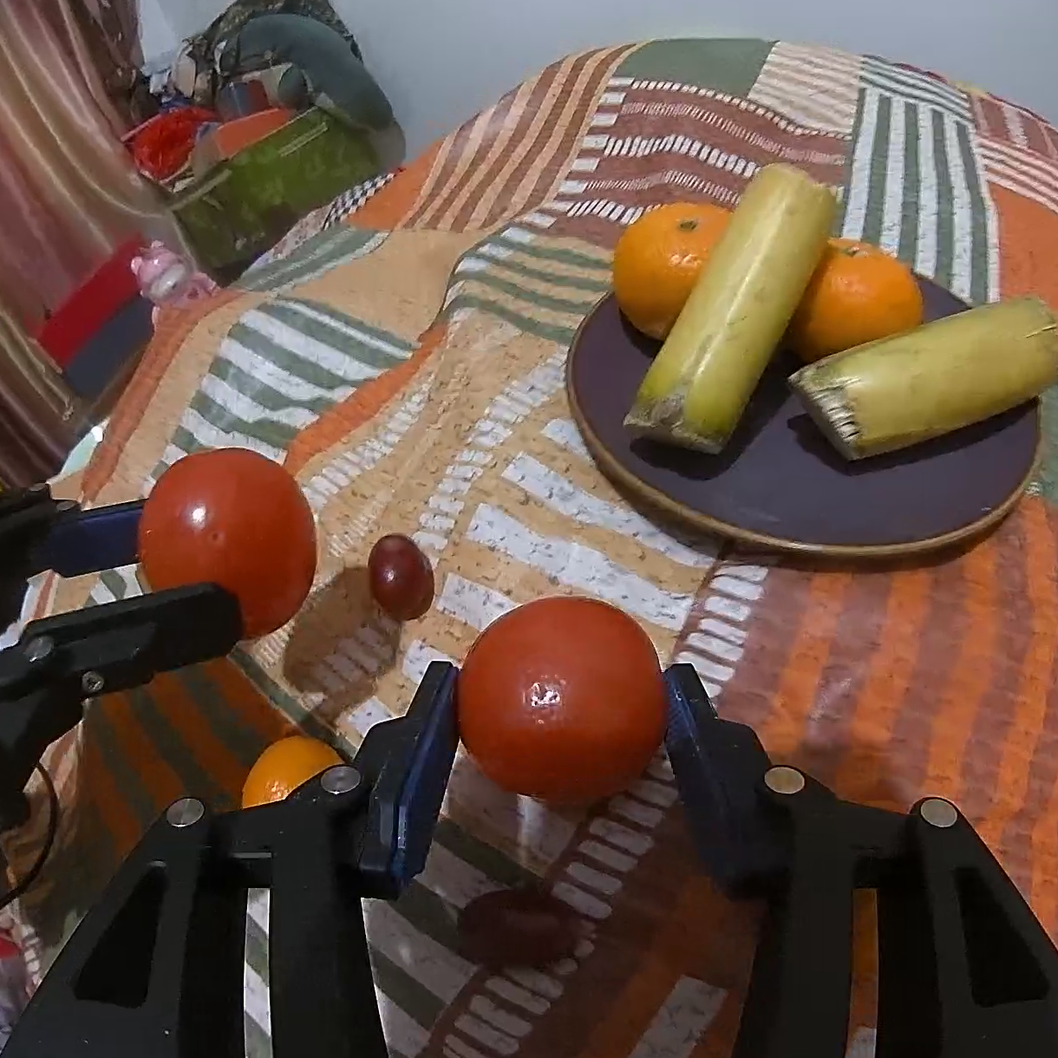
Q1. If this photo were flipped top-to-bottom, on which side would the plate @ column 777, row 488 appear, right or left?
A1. right

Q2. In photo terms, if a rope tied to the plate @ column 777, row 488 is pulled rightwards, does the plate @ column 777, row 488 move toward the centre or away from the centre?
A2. away from the centre

